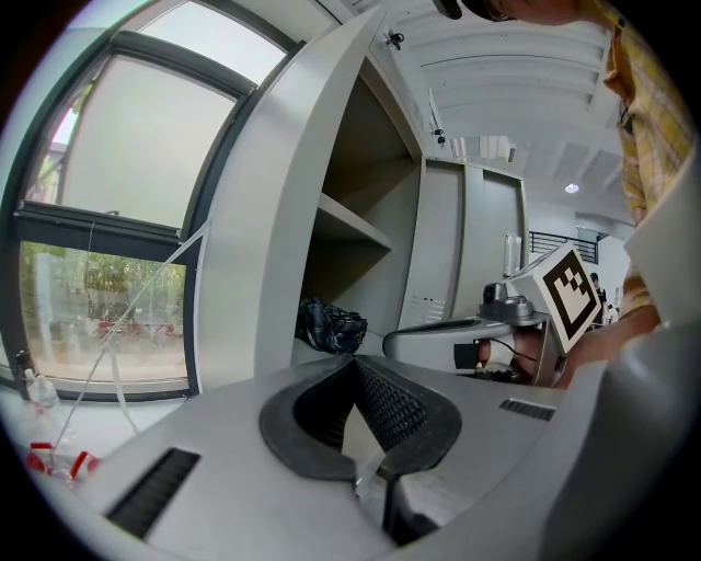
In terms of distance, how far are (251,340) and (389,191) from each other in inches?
16.56

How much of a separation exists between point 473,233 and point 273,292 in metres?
0.370

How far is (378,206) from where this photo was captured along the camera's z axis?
39.8 centimetres

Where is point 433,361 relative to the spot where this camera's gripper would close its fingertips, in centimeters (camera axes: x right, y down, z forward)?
(5.6, 1.1, 0.4)

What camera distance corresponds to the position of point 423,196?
1.079 feet

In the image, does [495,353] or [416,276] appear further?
[416,276]

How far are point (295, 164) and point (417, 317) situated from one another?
1.072 ft

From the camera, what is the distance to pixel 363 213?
425mm

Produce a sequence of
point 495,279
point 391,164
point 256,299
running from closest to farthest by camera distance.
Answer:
point 256,299, point 495,279, point 391,164

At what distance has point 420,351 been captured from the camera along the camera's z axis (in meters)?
0.120

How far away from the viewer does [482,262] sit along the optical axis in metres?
0.287

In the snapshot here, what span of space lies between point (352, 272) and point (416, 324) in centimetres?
20.3

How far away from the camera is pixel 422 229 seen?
330 millimetres

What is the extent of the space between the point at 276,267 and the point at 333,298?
0.362m

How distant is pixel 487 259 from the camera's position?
11.28 inches

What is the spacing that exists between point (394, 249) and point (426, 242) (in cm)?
7.1

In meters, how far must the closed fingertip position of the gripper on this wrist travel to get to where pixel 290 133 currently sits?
0.186

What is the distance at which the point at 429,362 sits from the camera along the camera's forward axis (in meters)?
0.115

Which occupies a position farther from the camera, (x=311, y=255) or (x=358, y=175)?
(x=311, y=255)

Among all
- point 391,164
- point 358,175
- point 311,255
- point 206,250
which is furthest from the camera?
point 311,255

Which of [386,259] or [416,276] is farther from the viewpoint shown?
[386,259]

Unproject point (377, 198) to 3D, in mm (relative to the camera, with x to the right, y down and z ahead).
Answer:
(67, -209, 403)

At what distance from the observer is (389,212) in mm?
379

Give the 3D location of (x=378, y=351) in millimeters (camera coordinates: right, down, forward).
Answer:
(49, 133, 287)

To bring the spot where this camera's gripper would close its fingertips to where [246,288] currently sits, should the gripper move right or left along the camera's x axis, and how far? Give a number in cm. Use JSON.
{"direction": "left", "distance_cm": 8.5}

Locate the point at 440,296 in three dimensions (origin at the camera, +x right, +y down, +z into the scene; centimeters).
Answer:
(18.0, 3.5, 30.9)
